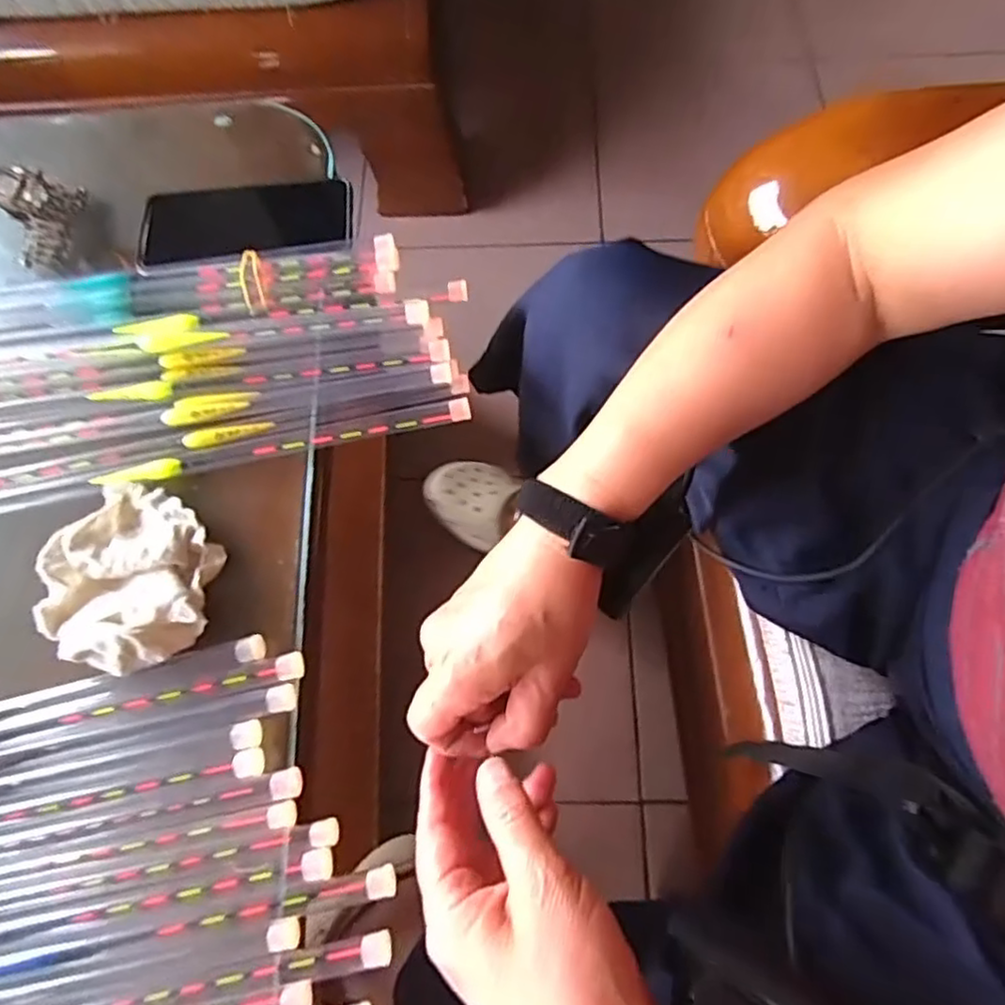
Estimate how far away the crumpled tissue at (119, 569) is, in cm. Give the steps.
Edges: (35, 562), (226, 562)
True size: about 11.8 cm
Apparent size = 226 - 35 = 191 px
Focal length: about 660 px
Distance from the camera = focal length * true size / apparent size = 660 * 11.8 / 191 = 40.8 cm
